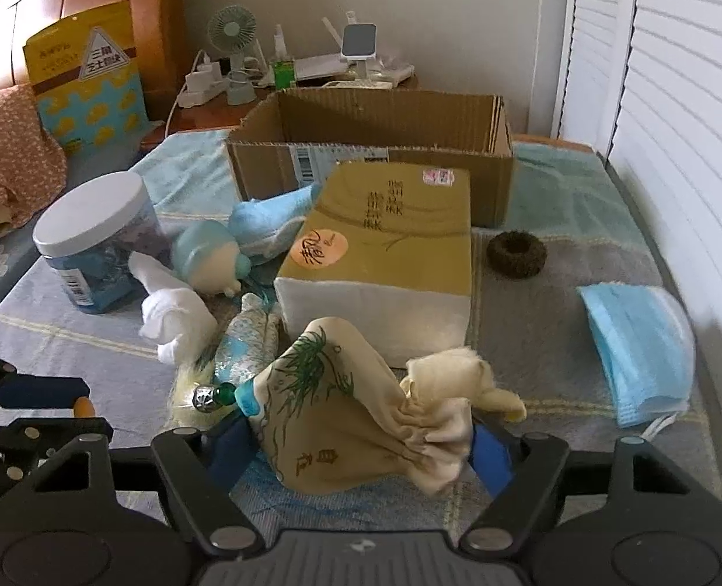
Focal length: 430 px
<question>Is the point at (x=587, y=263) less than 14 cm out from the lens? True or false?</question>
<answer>False</answer>
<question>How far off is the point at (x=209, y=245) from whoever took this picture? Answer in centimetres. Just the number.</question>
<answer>26.8</answer>
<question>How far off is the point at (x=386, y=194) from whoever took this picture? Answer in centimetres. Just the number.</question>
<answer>25.9</answer>
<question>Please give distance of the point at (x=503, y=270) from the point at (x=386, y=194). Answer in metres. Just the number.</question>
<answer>0.095</answer>
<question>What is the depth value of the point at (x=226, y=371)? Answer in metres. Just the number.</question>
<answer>0.201</answer>
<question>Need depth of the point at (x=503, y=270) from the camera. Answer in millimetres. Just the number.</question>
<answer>283</answer>
